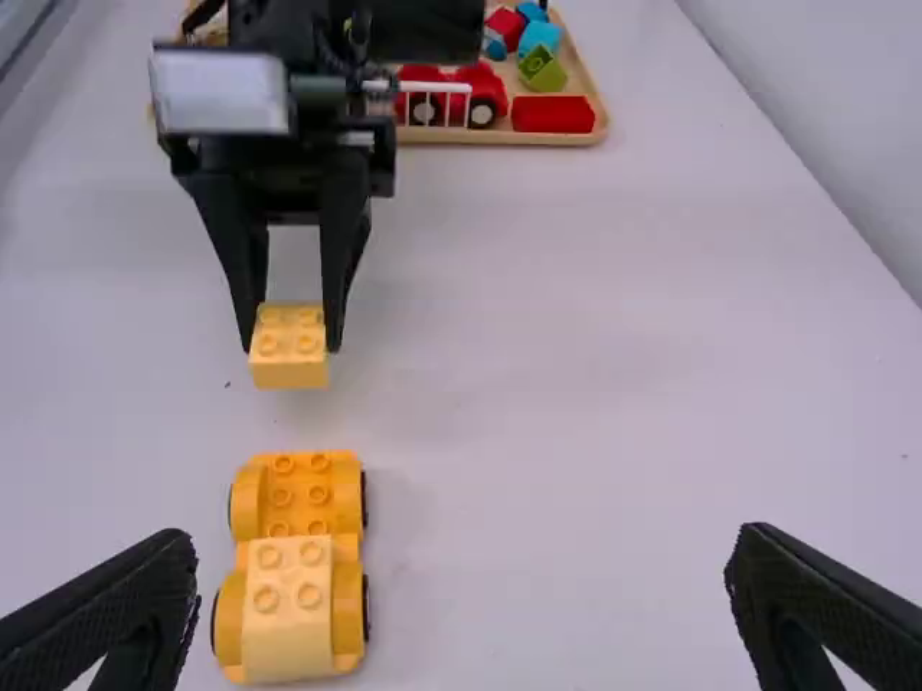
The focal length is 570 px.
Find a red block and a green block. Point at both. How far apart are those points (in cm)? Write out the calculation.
Red block: pixel (555, 117), depth ≈ 46.5 cm
Green block: pixel (543, 69), depth ≈ 50.9 cm
Gap across the image ≈ 6.2 cm
Depth gap = 50.9 − 46.5 = 4.4 cm
Distance = √(gap across the image² + depth gap²) = √(6.2² + 4.4²) = 7.6 cm
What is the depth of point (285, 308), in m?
0.27
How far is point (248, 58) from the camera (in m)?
0.18
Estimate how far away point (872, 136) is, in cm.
46.3
